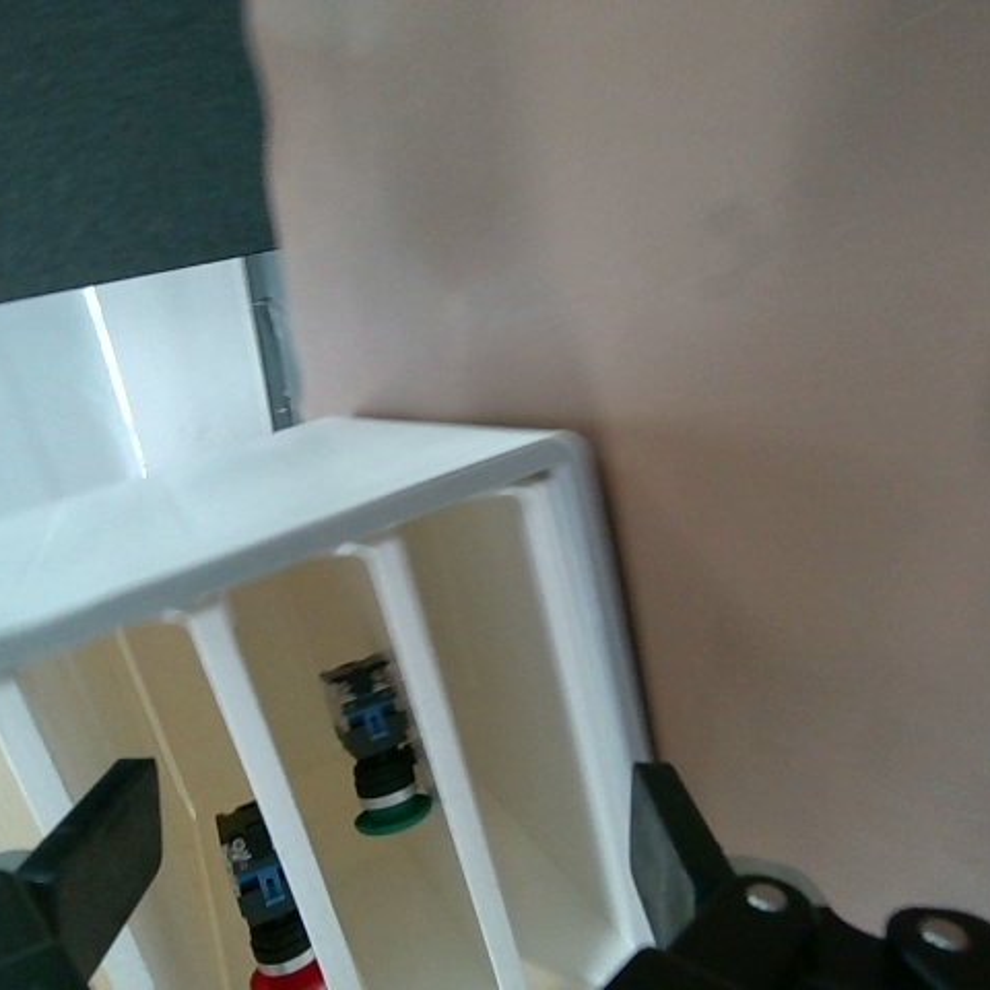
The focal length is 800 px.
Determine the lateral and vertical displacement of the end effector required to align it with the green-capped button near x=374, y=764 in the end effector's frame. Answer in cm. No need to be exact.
2 to the left, 8 down
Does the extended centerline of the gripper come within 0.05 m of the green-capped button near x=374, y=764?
No.
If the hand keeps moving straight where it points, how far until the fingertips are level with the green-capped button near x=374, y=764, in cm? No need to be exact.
21
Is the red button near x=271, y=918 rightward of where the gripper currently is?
No.
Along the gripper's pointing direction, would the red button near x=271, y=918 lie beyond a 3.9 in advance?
Yes.
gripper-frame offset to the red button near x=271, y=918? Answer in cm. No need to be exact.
7 to the left, 13 down, 17 forward
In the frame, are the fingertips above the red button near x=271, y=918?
Yes.
